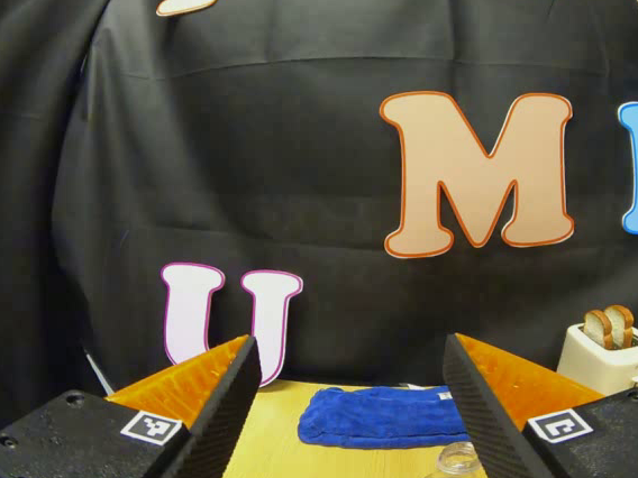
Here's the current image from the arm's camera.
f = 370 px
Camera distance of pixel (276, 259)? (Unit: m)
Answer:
The camera is 0.729 m from pixel (276, 259).
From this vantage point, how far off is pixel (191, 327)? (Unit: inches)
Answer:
31.5 in.
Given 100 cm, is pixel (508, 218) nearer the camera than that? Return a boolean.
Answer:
true
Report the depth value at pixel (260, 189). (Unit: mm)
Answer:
687 mm from the camera.
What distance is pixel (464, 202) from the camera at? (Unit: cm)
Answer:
57.2 cm from the camera.
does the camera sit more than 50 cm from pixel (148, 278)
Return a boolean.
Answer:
true
